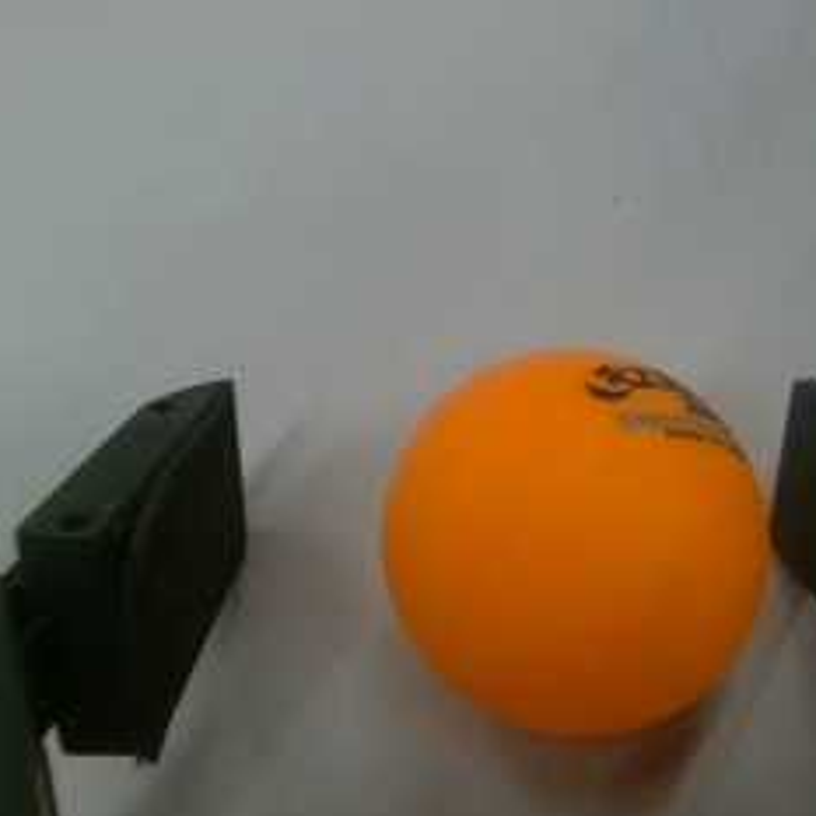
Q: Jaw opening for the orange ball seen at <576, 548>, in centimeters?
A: 3.6 cm
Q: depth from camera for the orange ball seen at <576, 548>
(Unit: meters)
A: 0.064 m
